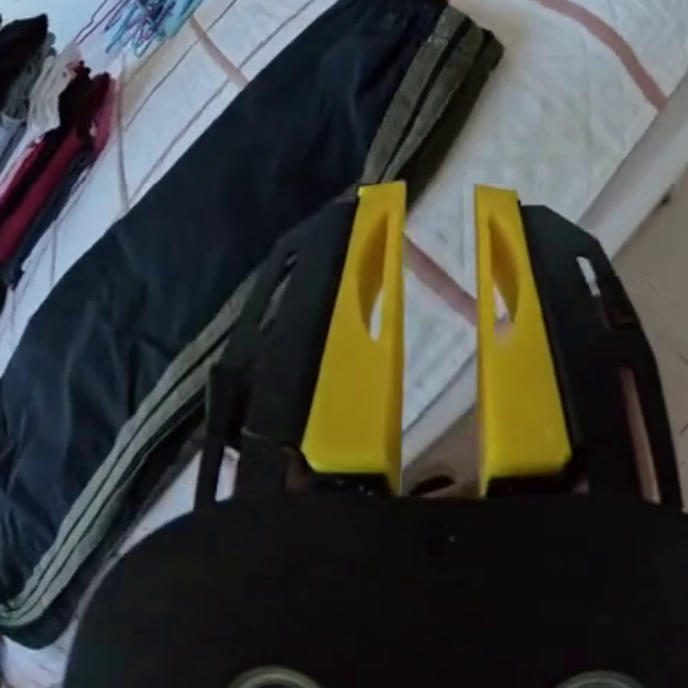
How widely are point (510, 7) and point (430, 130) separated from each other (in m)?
0.114

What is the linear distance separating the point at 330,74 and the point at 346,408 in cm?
25.1

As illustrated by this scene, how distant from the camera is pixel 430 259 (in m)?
0.212

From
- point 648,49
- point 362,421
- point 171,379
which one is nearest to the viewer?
point 362,421

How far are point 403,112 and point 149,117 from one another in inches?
16.73

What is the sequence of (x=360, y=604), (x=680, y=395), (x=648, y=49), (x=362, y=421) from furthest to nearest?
1. (x=680, y=395)
2. (x=648, y=49)
3. (x=362, y=421)
4. (x=360, y=604)

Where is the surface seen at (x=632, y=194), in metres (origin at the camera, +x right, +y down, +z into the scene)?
(0.197, -0.097, 0.216)

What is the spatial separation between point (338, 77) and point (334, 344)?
0.742 ft

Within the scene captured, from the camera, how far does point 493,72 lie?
0.181m

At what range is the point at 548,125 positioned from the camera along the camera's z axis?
17.6 centimetres

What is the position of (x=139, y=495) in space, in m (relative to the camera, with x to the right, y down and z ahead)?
(-0.163, 0.122, 0.301)

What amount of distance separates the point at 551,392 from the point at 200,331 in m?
0.233

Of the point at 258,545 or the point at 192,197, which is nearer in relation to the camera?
the point at 258,545

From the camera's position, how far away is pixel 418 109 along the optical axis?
0.186 metres

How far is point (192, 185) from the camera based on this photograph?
12.05 inches

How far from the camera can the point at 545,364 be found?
0.070m

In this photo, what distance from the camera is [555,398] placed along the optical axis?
2.59 inches

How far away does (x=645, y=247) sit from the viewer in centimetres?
59.9

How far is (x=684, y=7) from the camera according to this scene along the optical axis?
0.422 feet

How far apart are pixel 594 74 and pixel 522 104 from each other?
5.0 centimetres

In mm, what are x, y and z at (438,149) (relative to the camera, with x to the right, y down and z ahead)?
(48, -103, 194)

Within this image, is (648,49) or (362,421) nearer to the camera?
(362,421)
